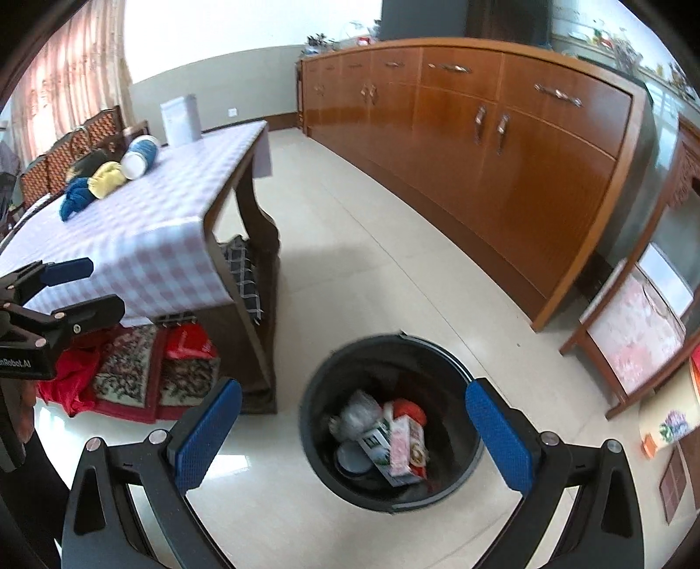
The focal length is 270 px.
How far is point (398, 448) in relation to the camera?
1.258 ft

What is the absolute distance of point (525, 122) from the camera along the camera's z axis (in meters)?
0.48

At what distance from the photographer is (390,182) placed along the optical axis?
3.945 ft

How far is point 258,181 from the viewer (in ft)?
4.40

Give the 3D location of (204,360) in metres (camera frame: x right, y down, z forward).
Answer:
(-0.312, 0.123, 0.496)

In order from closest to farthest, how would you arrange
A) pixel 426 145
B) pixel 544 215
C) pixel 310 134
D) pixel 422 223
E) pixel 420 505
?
pixel 420 505
pixel 544 215
pixel 426 145
pixel 422 223
pixel 310 134

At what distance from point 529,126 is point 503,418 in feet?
2.49

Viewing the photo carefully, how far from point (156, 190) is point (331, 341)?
20.07 inches

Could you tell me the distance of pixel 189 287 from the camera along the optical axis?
0.24 metres

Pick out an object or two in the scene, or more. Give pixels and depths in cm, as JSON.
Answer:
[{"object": "patterned rug", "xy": [145, 372], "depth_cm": 44.1}, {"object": "black bin", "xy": [438, 363], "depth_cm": 37.2}, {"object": "white box", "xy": [180, 118], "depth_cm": 41.3}, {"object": "carton", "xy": [405, 447], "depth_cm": 37.9}]

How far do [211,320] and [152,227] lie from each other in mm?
181

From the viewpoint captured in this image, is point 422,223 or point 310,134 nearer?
point 422,223

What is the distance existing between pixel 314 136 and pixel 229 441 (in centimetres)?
221.2

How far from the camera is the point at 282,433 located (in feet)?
1.63

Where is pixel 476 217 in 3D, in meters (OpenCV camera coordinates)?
(0.410, -0.282, 0.796)

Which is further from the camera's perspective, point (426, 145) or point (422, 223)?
point (422, 223)

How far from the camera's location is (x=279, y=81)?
6.318ft

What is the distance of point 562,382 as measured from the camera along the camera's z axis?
0.57 metres
